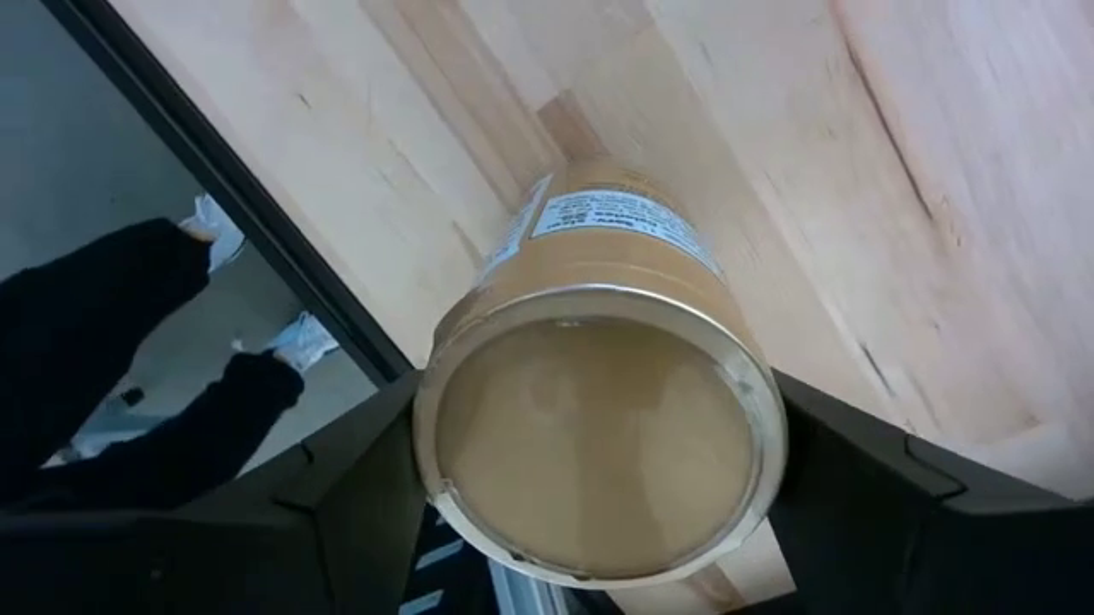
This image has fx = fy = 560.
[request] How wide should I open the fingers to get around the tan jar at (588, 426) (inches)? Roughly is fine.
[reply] 2 inches.
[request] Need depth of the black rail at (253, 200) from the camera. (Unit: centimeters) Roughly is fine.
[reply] 20 centimeters.
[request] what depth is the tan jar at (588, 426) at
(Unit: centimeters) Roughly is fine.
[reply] 9 centimeters.
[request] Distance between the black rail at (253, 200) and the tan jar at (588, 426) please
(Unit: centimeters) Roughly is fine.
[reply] 17 centimeters.
